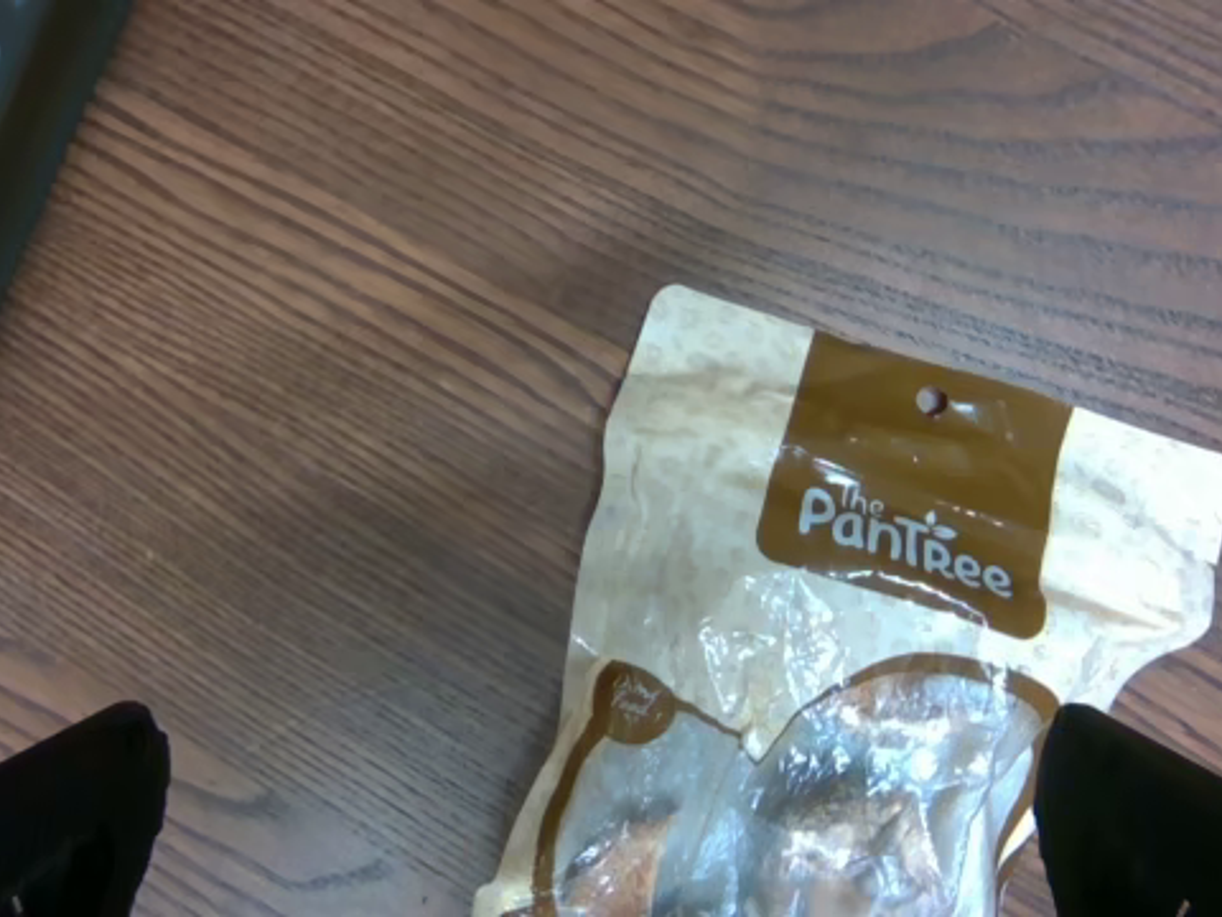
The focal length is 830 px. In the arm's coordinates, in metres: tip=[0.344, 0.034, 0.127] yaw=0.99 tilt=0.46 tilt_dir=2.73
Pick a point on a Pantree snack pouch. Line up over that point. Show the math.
Pantree snack pouch: at (899, 559)
Where the gripper would land: (624, 590)
Error right in the image ≈ 0.066 m
Error up in the image ≈ 0.010 m
Image right, in the arm's axes = (cos(yaw), sin(yaw)) = (cos(0.99), sin(0.99)) = (0.549, 0.836)
Image up, in the arm's axes = (-sin(yaw), cos(yaw)) = (-0.836, 0.549)
Move = error right × image right + error up × image up = 0.066 × (0.549, 0.836) + 0.010 × (-0.836, 0.549) = (0.028, 0.061) m
New position = tip + move = (0.344, 0.034) + (0.028, 0.061) = (0.372, 0.095) m
Length of the move = √(0.028² + 0.061²) = 0.067 m
Lined up already (within 0.02 m)? 0.067 ≥ 0.02, so no
